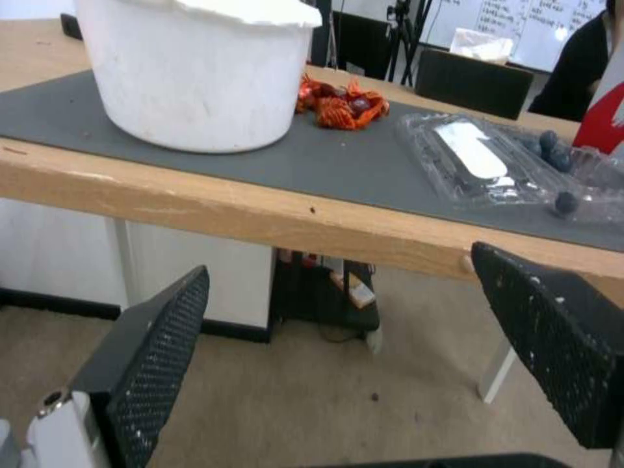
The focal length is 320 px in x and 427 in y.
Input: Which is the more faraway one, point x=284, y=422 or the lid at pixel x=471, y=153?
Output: point x=284, y=422
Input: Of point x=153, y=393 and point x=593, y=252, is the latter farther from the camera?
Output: Yep
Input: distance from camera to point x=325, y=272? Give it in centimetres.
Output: 134.2
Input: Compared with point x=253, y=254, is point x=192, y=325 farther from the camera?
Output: Nope
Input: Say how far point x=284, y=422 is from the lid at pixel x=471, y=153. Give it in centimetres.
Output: 85.0
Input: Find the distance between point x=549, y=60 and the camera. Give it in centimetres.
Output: 255.0
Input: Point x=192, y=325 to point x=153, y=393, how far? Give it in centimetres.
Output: 2.5
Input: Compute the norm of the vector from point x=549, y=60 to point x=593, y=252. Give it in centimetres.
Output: 305.0
